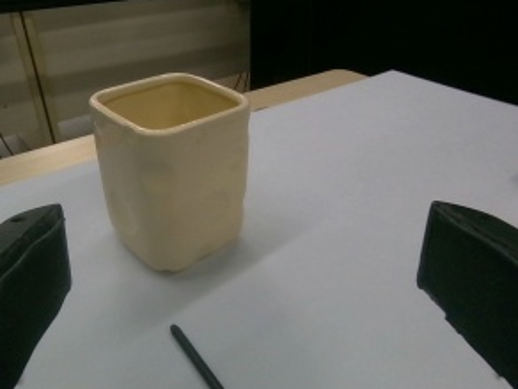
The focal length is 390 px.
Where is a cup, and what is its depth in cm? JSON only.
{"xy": [149, 135], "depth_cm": 19.9}
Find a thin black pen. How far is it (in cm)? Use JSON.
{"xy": [201, 365], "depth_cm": 20.8}
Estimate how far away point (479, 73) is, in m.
0.929
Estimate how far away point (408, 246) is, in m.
0.287
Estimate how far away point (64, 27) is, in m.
1.315
